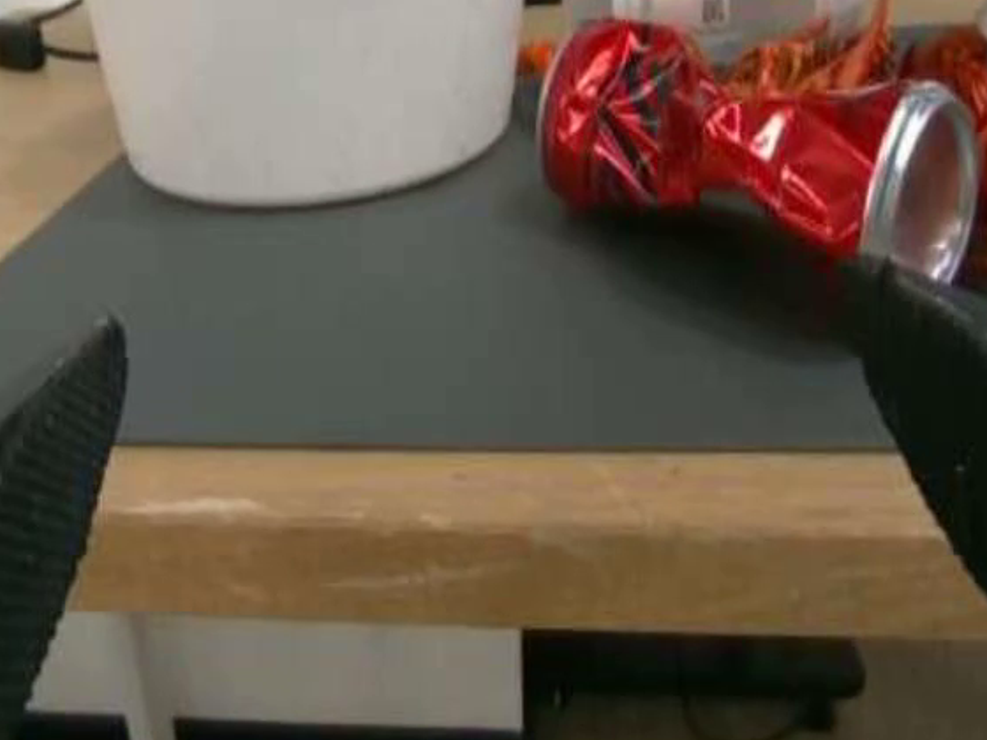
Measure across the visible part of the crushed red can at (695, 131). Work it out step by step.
Real size: about 13.2 cm
Endpoints: (539, 101), (977, 186)
Size in pixels = sqrt((977 - 539)^2 + (186 - 101)^2) = 446 px
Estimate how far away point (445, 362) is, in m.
0.245
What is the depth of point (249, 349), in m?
0.258
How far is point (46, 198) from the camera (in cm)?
38.7
